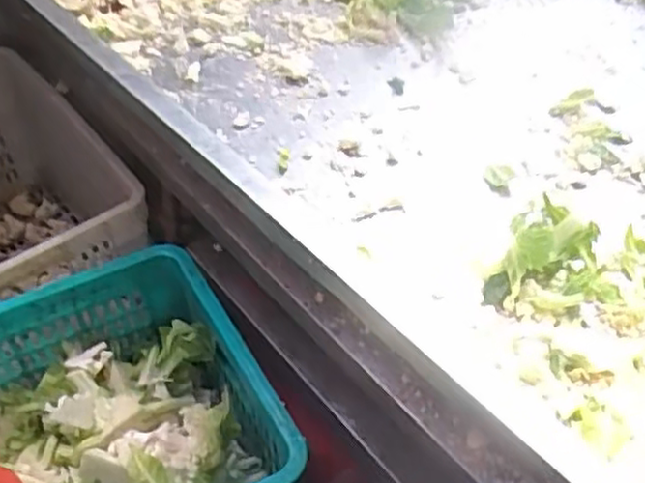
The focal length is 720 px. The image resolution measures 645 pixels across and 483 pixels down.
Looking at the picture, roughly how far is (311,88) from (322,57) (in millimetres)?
71

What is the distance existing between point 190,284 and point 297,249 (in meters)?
0.245

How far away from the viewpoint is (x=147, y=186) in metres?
0.918

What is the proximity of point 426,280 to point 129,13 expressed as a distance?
630 millimetres

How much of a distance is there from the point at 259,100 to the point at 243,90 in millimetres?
34

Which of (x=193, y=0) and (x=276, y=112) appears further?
(x=193, y=0)

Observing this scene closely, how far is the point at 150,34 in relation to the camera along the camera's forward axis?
98.9 centimetres

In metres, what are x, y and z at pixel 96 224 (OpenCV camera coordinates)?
(-0.278, -0.019, 0.867)

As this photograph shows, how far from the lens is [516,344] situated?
58.4cm

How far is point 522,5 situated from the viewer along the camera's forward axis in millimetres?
1055

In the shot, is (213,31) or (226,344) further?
(213,31)

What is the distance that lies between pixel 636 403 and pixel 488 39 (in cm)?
58.9

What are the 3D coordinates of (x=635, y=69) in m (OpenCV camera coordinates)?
(0.368, -0.198, 0.917)

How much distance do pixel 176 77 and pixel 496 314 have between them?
510 mm

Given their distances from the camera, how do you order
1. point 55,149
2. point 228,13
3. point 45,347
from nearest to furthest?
point 45,347
point 228,13
point 55,149

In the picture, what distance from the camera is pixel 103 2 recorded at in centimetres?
100.6

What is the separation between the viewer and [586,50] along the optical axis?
947mm

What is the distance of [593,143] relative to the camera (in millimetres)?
804

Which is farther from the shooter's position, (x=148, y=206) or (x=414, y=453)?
(x=148, y=206)

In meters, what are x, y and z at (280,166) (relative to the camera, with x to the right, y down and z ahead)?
(-0.046, -0.076, 0.773)

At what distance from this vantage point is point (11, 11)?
1140 millimetres

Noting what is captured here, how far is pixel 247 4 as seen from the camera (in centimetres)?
106.2

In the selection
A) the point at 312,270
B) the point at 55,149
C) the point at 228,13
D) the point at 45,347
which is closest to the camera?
the point at 312,270
